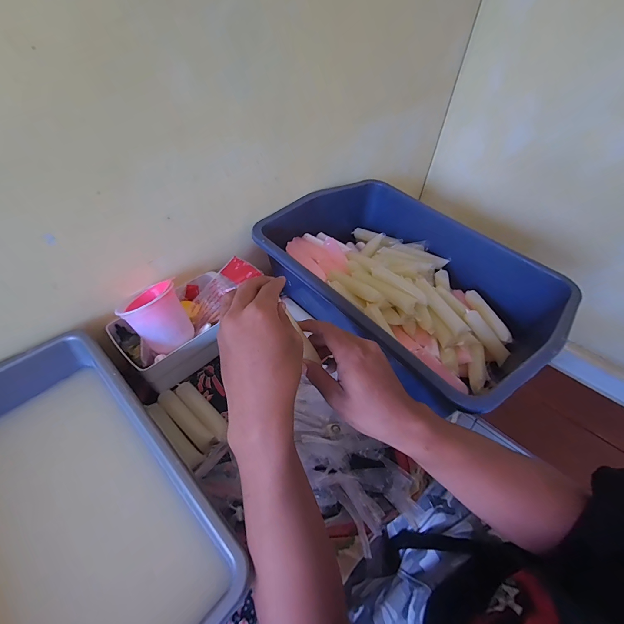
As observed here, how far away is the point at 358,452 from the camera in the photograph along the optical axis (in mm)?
440

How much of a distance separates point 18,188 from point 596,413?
131.0 centimetres

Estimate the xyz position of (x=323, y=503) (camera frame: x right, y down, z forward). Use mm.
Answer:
(14, 244, 400)

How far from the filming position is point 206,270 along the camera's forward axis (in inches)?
21.66

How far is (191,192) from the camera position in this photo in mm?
460

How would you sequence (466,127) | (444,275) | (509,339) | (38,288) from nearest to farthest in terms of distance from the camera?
(38,288)
(509,339)
(444,275)
(466,127)

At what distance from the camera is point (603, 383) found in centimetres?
97.8

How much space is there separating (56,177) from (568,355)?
4.319ft

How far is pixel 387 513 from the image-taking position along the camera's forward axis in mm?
404

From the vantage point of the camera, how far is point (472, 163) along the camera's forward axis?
3.184 feet

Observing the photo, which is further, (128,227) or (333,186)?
(333,186)

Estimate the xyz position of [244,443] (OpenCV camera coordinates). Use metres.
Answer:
(-0.055, 0.106, 0.256)

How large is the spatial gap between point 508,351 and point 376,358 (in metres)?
0.351

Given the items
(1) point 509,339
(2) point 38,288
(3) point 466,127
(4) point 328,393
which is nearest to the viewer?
(4) point 328,393

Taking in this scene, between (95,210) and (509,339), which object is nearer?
(95,210)

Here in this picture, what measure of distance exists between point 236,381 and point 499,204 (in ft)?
3.414

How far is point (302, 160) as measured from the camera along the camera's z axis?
0.596 m

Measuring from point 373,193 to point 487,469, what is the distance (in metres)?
0.586

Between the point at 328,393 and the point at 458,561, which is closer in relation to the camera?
the point at 328,393

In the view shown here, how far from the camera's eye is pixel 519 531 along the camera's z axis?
32.8 cm

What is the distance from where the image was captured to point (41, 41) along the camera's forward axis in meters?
0.285

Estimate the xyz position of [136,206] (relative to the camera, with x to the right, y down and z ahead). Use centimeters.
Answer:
(-23.4, -14.1, 41.9)

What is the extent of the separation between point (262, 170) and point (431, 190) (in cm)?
77.9
